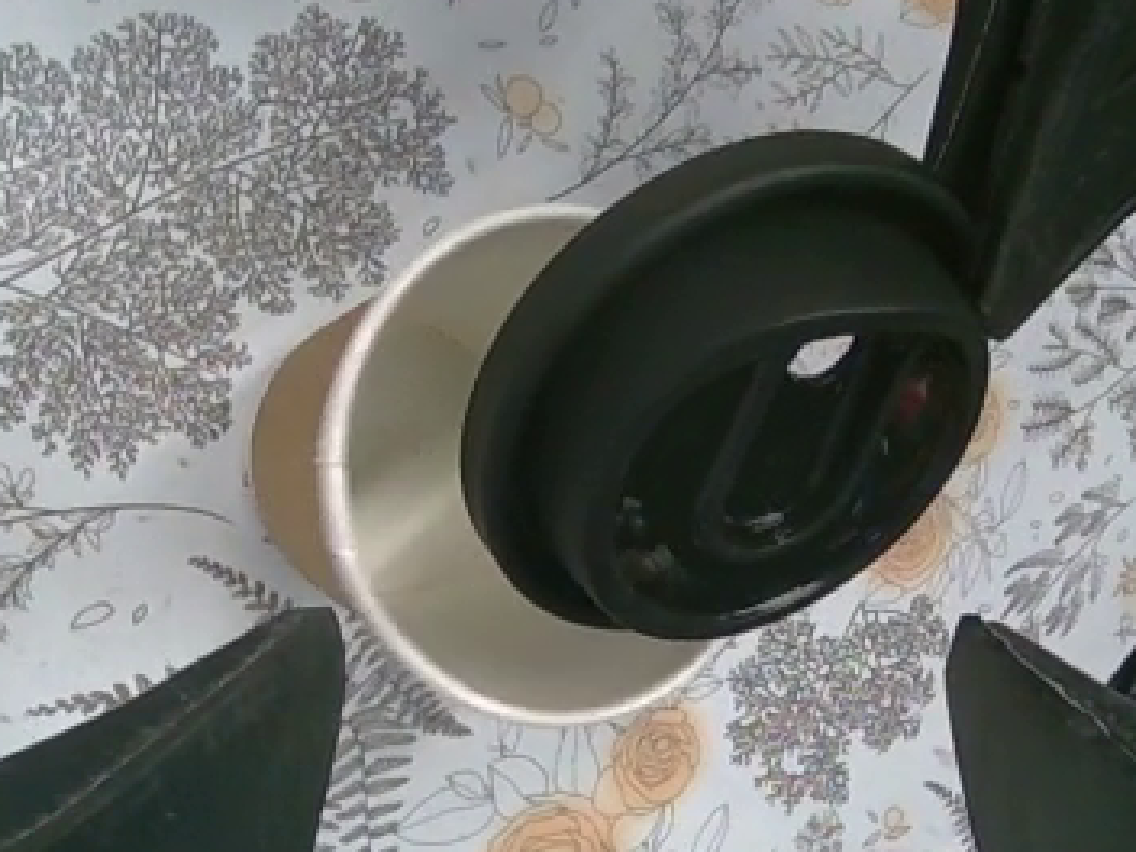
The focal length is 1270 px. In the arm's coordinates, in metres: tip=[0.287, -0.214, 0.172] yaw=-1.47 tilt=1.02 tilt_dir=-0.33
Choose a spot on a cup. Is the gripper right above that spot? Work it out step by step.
Cup: pixel (482, 634)
Spot straight below the gripper: (405, 604)
Error right in the picture ≈ 0.017 m
Error up in the picture ≈ -0.007 m
Picture right, in the arm's axes = (cos(yaw), sin(yaw)) = (cos(-1.47), sin(-1.47)) = (0.101, -0.995)
Picture up, in the arm's axes = (-sin(yaw), cos(yaw)) = (0.995, 0.101)
Move = error right · picture right + error up · picture up = 0.017 · (0.101, -0.995) + (-0.007) · (0.995, 0.101) = (-0.005, -0.018) m
New position = tip + move = (0.287, -0.214) + (-0.005, -0.018) = (0.282, -0.232) m
Length of the move = √((-0.005)² + (-0.018)²) = 0.019 m
Lined up (within 0.02 m)? 0.019 < 0.02, so yes
